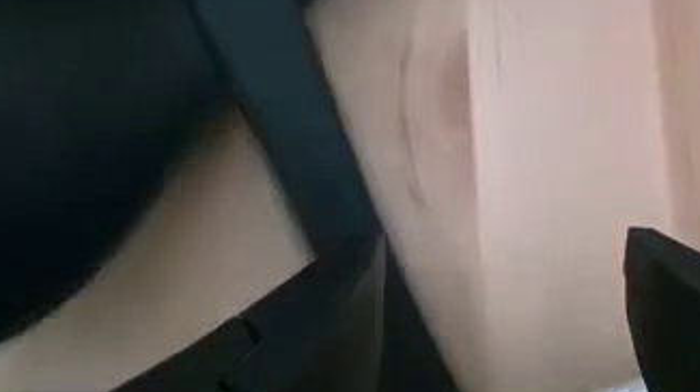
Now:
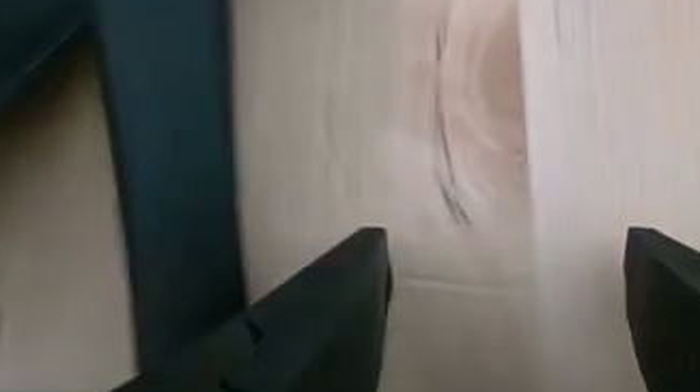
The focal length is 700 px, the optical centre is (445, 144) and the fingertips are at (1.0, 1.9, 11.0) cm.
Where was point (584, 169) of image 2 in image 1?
[519, 162]
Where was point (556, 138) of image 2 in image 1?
[497, 139]
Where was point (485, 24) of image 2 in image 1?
[440, 51]
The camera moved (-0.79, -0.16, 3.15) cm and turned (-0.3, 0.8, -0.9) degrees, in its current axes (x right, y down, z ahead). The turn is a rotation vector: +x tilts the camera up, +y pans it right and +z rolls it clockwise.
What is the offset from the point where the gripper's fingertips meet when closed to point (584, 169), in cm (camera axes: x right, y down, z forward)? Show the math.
Match in image 1: (519, 162)
Lens distortion: small
With the camera's turn undone = (519, 162) rotated by (0.3, -0.8, 0.9) degrees = (509, 159)
Parallax in x = 509 - 584 = -75 px
Pixels from centre = 509 - 445 = 64 px
Depth = (focal length * move right - pixels from centre * move ahead) / parallax = (700 * (-0.79) - 64 * 3.15) / (-75) = (-553 - 201.6) / (-75) = -754.6 / (-75) = 10.1 cm
Right of the camera = (x - centre x) * depth / focal length = (584 - 445) * 10.1 / 700 = 2.0 cm
Down from the camera = (y - centre y) * depth / focal length = (169 - 144) * 10.1 / 700 = 0.4 cm
From the fingertips = (right, down, depth) - fingertips = (2.0, 0.4, 10.1) - (1.0, 1.9, 11.0) = (1.0, -1.5, -0.9) cm
Between the fingers? maybe
